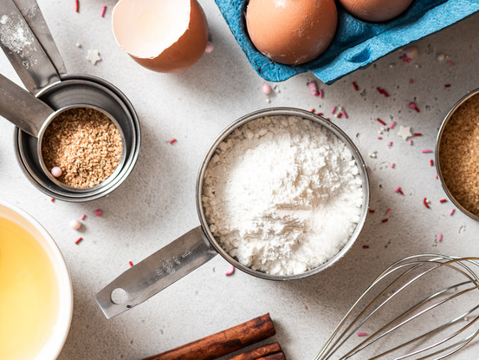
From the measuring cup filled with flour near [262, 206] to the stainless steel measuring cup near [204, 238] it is 0.035 metres.
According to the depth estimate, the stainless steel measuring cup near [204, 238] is 0.379 metres from the camera.
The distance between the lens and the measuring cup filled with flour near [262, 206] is 0.376 metres.
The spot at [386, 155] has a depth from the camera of 0.418 metres.
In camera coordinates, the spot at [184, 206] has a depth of 0.416 metres.
